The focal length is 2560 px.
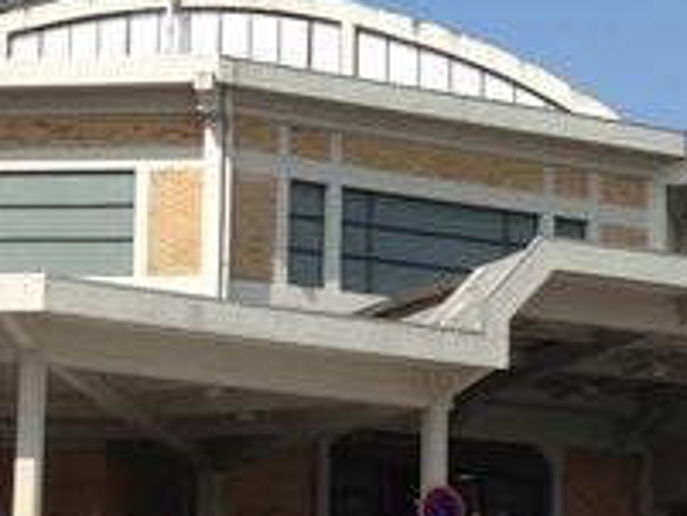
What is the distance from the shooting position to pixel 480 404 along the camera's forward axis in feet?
109

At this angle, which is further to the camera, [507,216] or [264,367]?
[507,216]

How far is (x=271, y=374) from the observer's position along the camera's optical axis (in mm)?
26696

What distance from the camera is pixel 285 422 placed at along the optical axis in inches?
1180

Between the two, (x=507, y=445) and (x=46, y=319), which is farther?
(x=507, y=445)

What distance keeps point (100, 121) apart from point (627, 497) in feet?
31.5

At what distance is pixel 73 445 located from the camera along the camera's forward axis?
32.1m

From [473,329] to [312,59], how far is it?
29.0 ft

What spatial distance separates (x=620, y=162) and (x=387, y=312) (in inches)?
200

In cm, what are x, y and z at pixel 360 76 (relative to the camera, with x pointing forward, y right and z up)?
(3318, 22, 235)

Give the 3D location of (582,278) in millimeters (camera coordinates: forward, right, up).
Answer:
(27594, 2577, -221)

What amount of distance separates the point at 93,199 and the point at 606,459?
28.4 ft

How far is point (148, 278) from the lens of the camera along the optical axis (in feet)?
100

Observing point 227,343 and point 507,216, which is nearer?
point 227,343

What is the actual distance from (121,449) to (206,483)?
1157mm

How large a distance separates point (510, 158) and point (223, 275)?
444 cm

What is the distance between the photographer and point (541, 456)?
114 ft

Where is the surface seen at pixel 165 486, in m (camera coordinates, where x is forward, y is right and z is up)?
(32.62, -2.25, -2.90)

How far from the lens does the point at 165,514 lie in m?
32.6

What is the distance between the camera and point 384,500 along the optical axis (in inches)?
1328

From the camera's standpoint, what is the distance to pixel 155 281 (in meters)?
30.6
